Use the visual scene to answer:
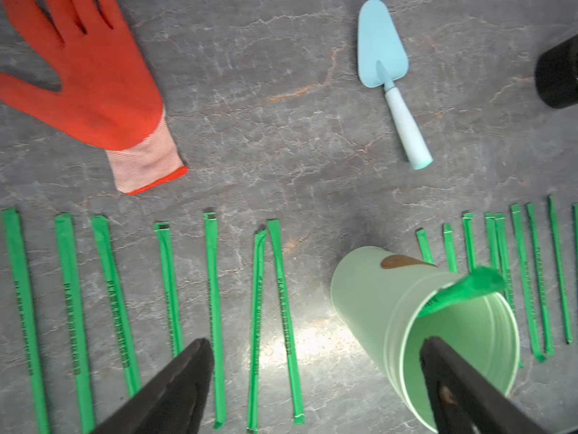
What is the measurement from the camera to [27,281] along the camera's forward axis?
0.27m

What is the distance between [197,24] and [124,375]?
1.222ft

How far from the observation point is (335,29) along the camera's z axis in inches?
11.95

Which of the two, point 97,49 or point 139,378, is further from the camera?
point 139,378

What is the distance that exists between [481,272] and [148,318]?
0.31 metres

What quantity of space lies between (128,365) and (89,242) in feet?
0.43

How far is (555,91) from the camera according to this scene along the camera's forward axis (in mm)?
327

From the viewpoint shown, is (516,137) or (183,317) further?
(516,137)

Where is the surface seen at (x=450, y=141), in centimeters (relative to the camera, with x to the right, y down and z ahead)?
(23.5, -10.2, 33.0)

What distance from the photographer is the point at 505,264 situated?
1.133 feet

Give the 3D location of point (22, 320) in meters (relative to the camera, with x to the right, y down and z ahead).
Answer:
(-0.258, 0.095, 0.267)

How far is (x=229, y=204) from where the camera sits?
294 mm

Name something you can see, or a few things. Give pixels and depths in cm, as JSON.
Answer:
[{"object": "red glove", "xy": [86, 75], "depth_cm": 26.4}]

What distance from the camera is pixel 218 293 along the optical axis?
0.29 meters

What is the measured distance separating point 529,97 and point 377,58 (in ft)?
0.88

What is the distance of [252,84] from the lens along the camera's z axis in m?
0.29

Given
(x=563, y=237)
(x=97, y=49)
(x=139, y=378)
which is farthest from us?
(x=563, y=237)

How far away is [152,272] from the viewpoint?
0.29 metres
